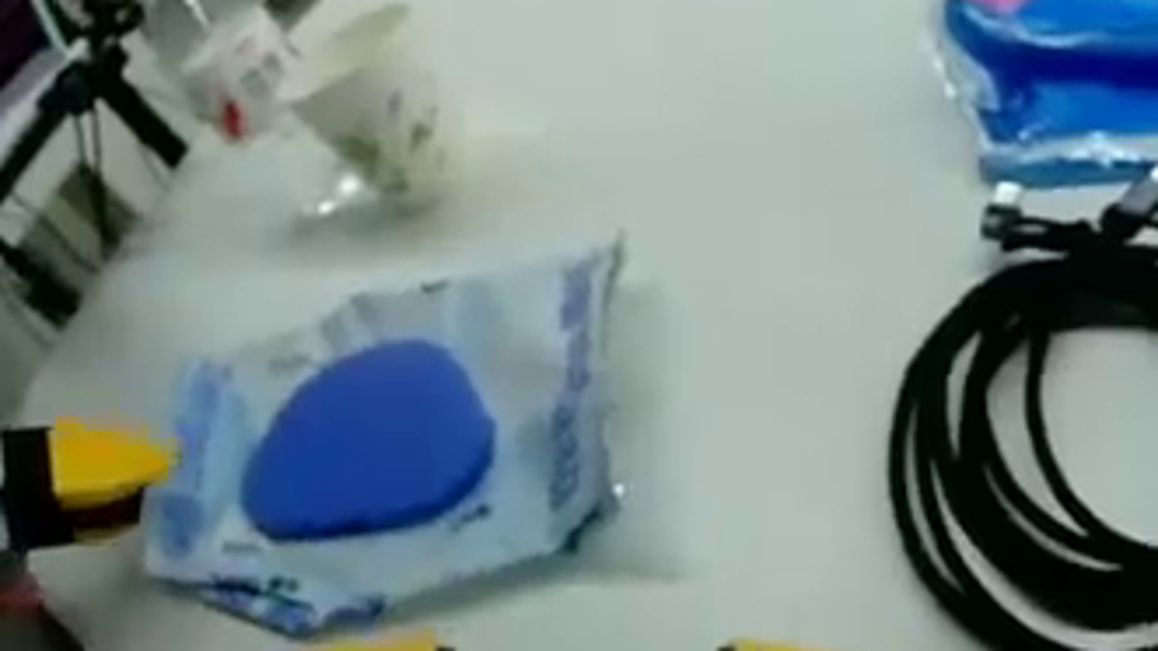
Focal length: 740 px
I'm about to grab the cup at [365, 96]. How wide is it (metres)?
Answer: 0.056 m
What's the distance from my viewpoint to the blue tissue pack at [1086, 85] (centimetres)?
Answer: 20.0 cm
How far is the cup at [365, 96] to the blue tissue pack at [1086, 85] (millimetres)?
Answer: 279 mm
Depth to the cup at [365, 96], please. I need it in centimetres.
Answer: 29.5 cm
